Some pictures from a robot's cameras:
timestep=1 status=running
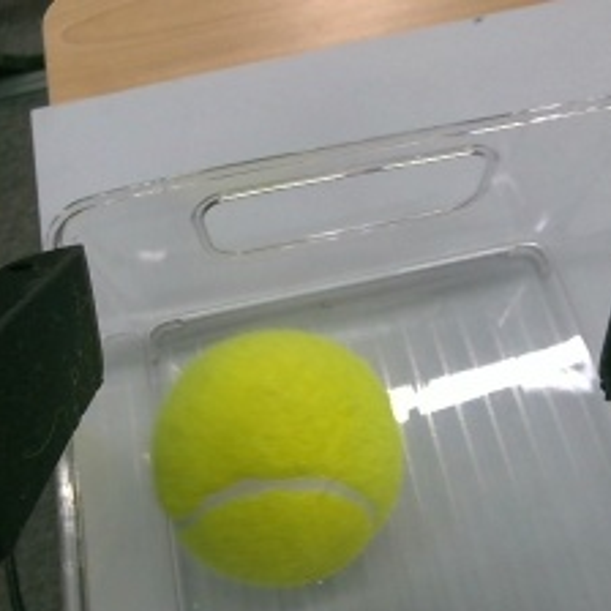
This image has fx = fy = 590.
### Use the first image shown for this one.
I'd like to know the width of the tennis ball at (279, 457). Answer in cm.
About 6cm.

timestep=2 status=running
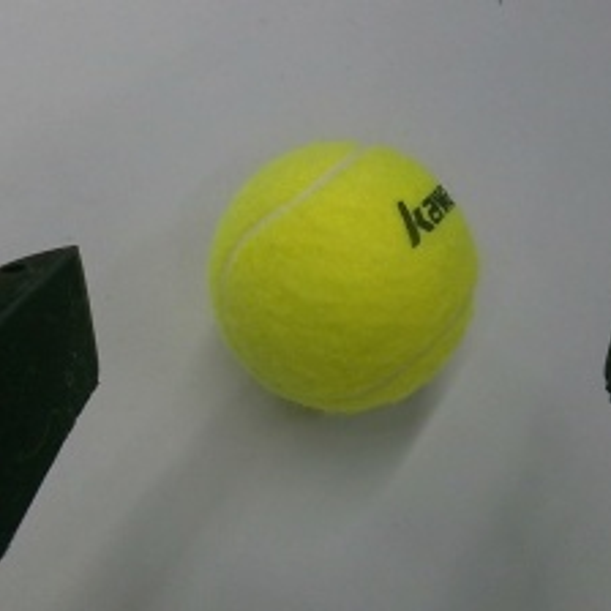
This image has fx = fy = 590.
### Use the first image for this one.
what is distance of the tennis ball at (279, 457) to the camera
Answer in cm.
About 14cm.

